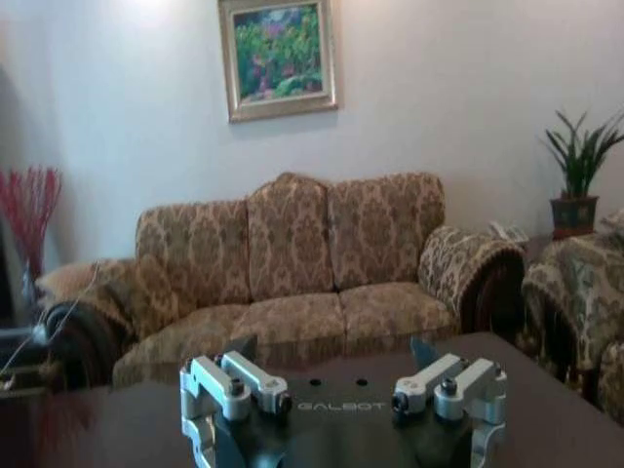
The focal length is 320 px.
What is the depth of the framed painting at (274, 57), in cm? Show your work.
Real size ≈ 79.1 cm
Edges: (224, 61), (334, 54)
Apparent size = sqrt((334 - 224)^2 + (61 - 54)^2) = 110 px
Depth = focal length * real size / apparent size = 320 * 79.1 / 110 = 230.1 cm
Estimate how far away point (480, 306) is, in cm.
143.8
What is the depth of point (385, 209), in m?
2.016
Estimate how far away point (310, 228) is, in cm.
207.9
